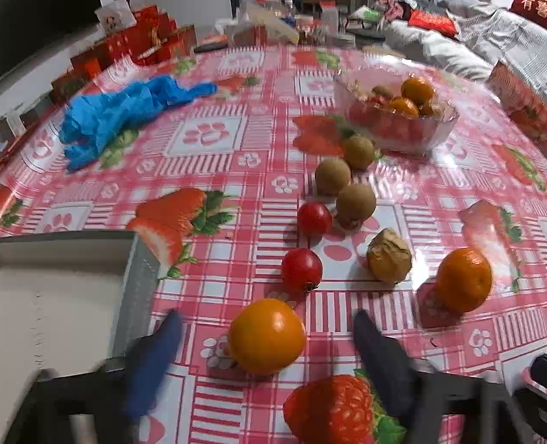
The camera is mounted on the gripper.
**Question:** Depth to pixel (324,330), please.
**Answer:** Roughly 12.9 centimetres

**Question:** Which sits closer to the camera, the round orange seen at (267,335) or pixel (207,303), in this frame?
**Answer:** The round orange seen at (267,335)

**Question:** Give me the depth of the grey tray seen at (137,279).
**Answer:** Roughly 12.4 centimetres

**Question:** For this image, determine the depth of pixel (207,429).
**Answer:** Roughly 9.7 centimetres

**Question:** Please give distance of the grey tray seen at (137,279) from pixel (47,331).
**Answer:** Roughly 9.6 centimetres

